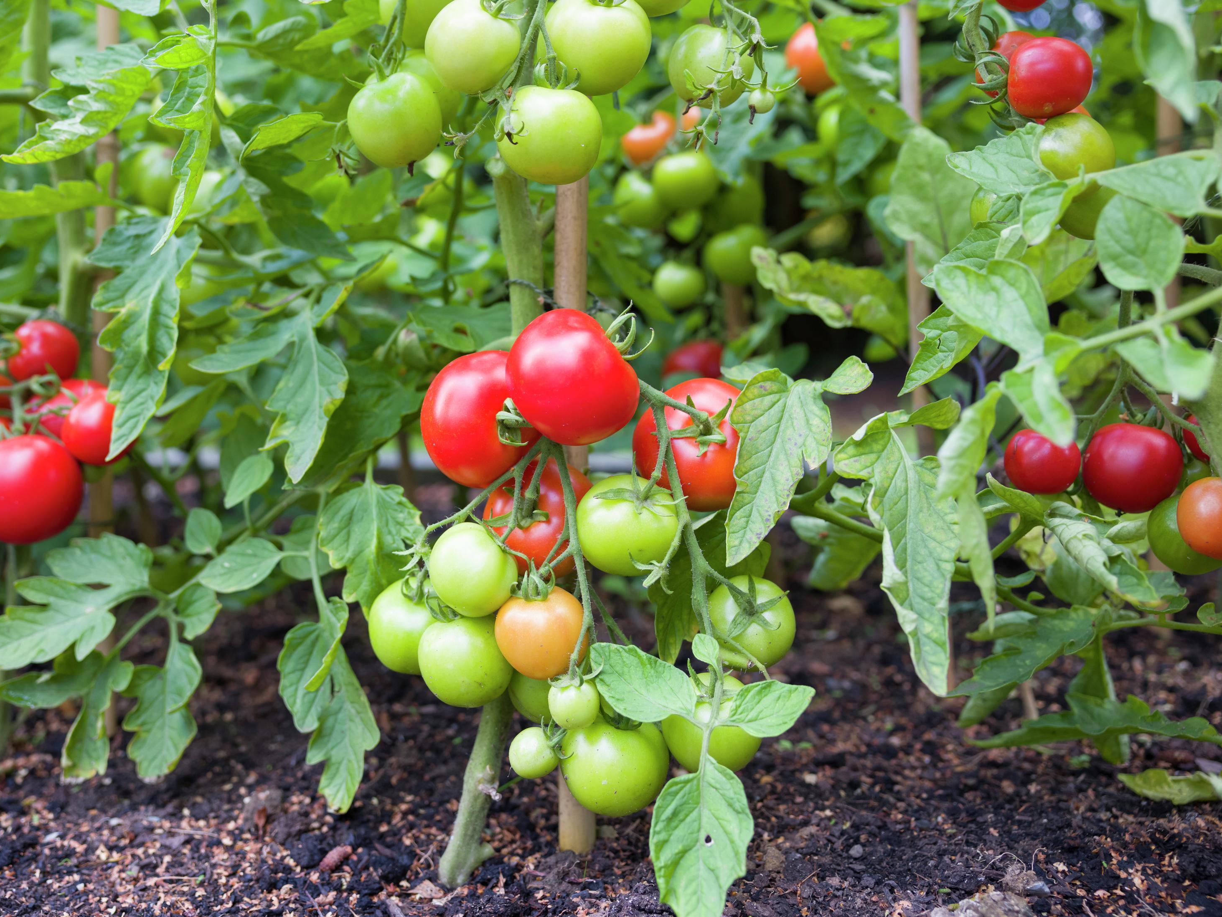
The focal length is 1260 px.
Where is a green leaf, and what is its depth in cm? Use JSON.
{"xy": [909, 541], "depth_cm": 54.2}
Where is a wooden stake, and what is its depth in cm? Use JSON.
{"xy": [575, 457], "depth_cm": 66.8}
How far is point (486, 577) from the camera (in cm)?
57.1
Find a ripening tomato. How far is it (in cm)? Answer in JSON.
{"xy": [469, 419], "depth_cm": 59.8}
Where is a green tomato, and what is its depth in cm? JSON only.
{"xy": [719, 743], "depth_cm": 57.5}
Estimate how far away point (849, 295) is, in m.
0.857
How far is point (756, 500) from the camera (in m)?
0.558
